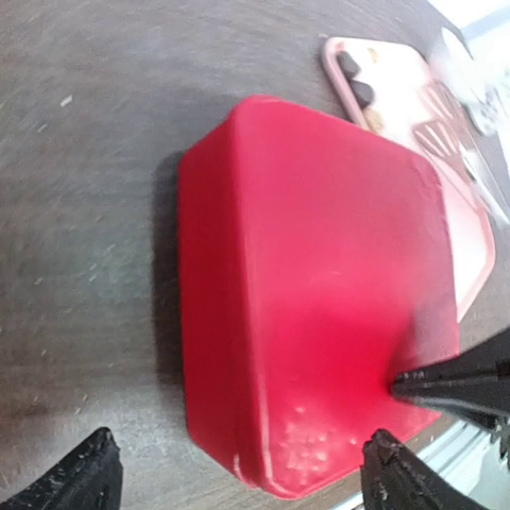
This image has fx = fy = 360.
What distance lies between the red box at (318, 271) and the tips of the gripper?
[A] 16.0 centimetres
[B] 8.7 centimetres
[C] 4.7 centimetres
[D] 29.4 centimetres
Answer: B
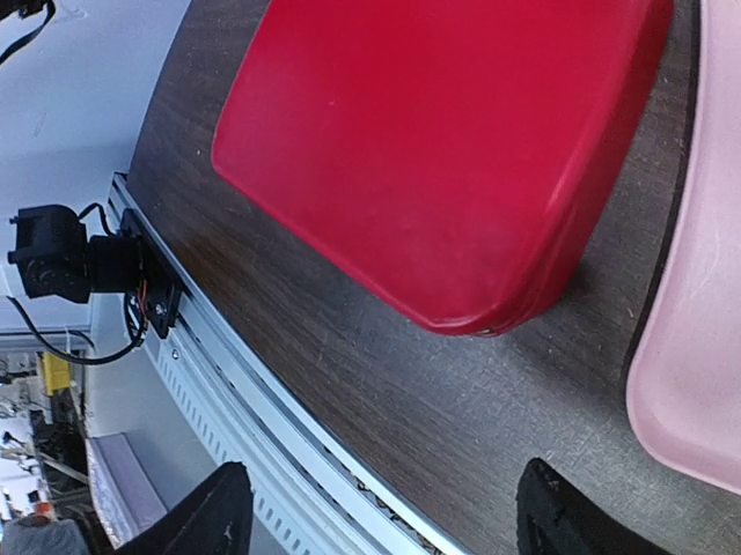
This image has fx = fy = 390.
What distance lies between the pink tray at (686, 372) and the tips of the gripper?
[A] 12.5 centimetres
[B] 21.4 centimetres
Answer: A
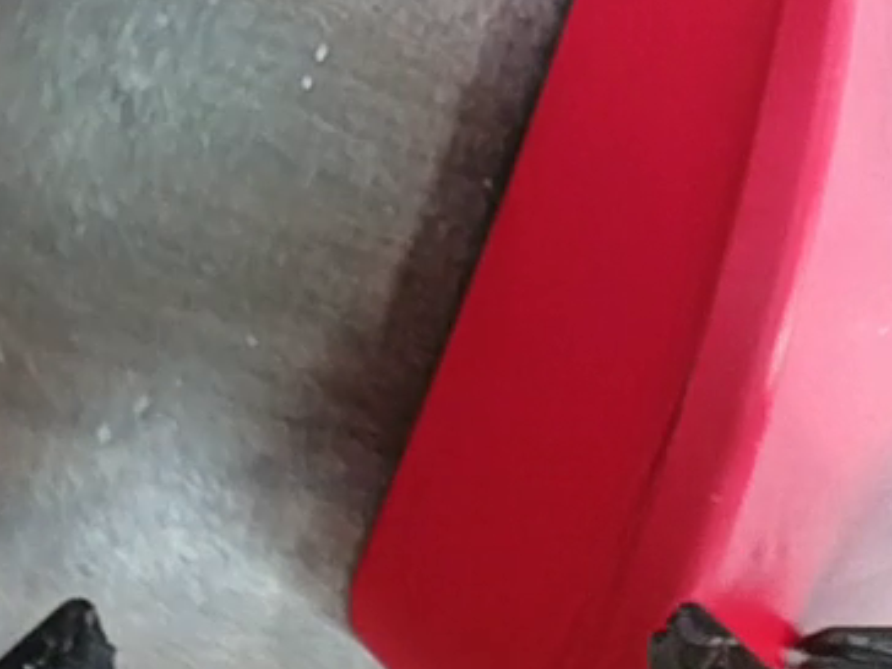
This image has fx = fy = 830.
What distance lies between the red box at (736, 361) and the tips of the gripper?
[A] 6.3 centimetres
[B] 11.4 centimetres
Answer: A
